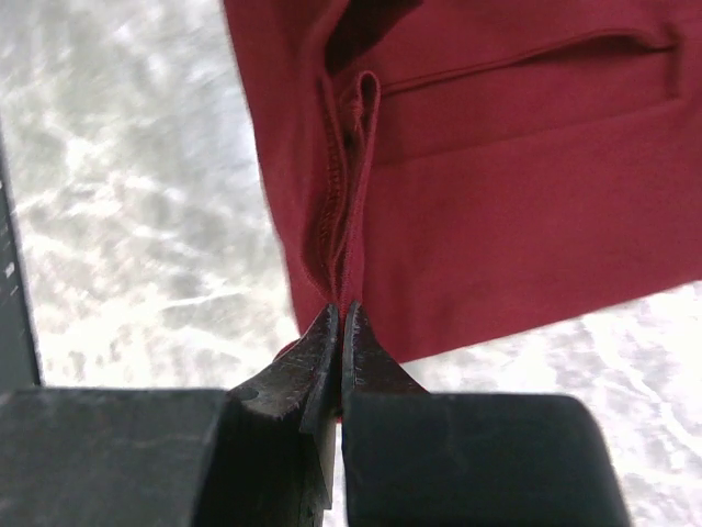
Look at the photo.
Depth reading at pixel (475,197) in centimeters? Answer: around 23.4 cm
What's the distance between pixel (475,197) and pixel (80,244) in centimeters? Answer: around 24.3 cm
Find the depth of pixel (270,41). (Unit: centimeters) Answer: around 23.1 cm
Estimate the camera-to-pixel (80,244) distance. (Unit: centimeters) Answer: around 27.0 cm
